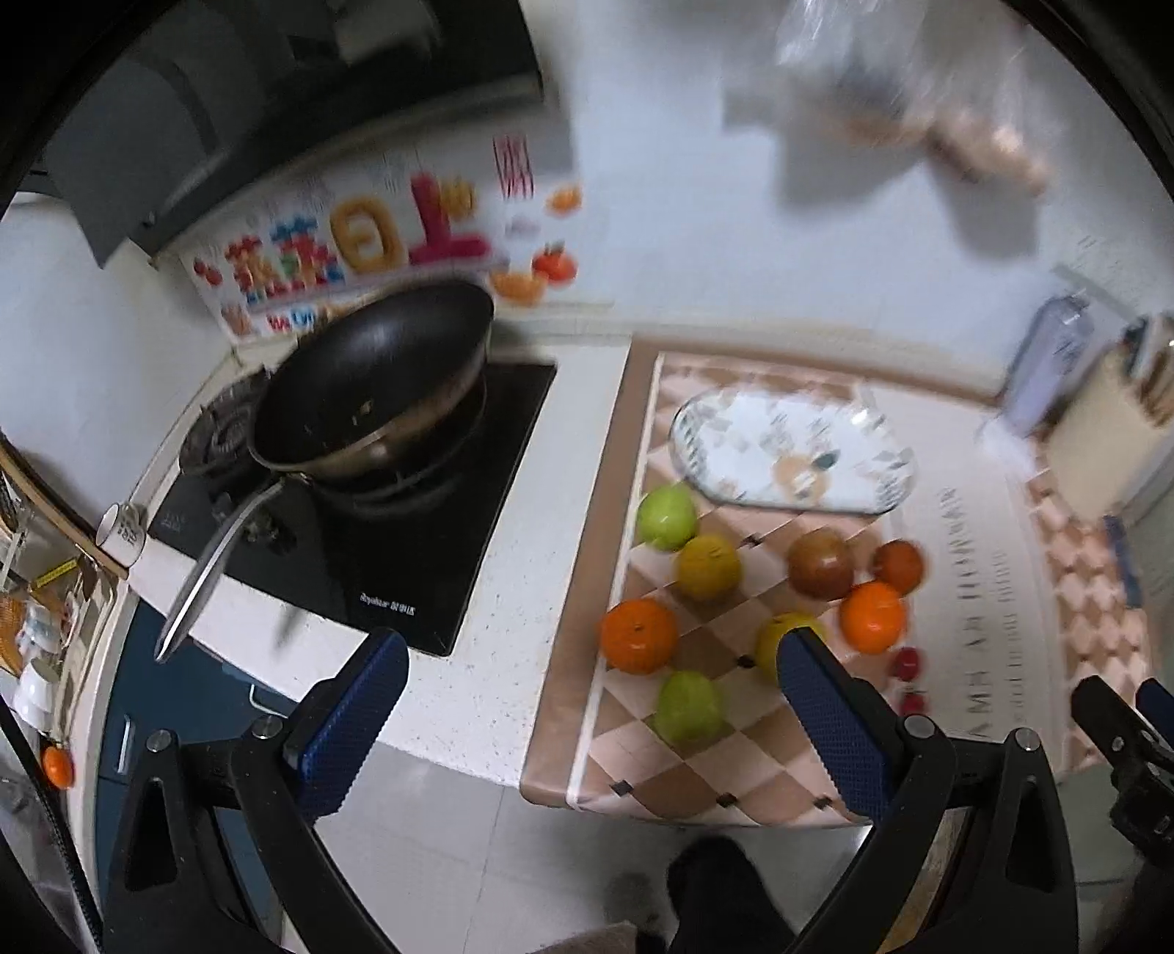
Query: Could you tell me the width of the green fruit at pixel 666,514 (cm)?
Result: 6 centimeters.
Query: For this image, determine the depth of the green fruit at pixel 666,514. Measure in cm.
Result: 39 centimeters.
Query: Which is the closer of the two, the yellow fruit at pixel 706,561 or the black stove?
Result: The yellow fruit.
